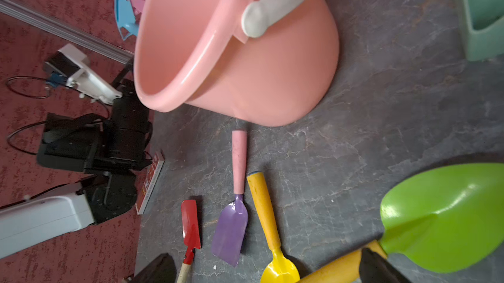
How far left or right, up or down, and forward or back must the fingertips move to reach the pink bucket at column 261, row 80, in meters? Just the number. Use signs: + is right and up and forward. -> -0.005, +0.060, +0.132
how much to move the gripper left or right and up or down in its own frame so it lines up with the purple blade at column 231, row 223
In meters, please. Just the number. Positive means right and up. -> -0.059, -0.170
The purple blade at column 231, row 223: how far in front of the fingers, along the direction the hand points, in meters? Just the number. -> 0.193
